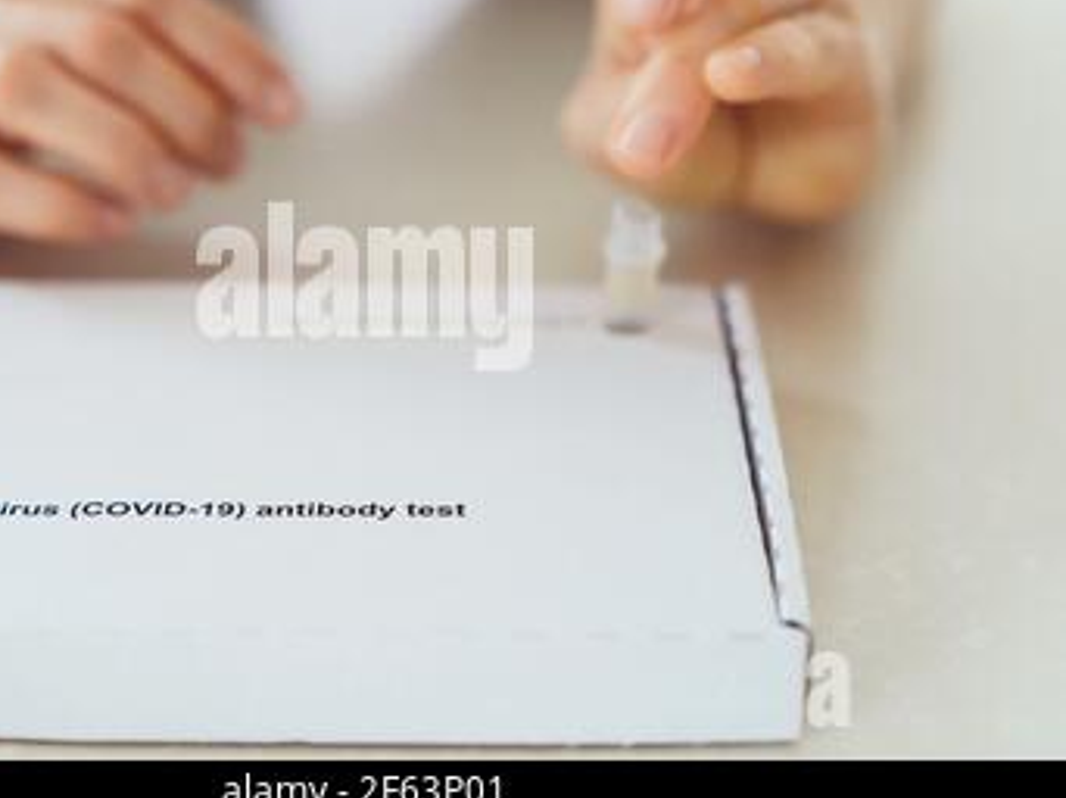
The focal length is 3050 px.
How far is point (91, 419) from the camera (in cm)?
72.7
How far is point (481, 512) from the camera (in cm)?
68.7
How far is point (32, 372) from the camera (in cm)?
74.9
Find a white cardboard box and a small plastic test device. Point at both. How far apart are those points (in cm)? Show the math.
White cardboard box: at (282, 600), depth ≈ 66.1 cm
Small plastic test device: at (634, 266), depth ≈ 76.9 cm
Gap in the image plane ≈ 11.4 cm
Depth gap = 76.9 - 66.1 = 10.8 cm
Straight-line distance = √(gap in the image plane² + depth gap²) = √(11.4² + 10.8²) = 15.7 cm
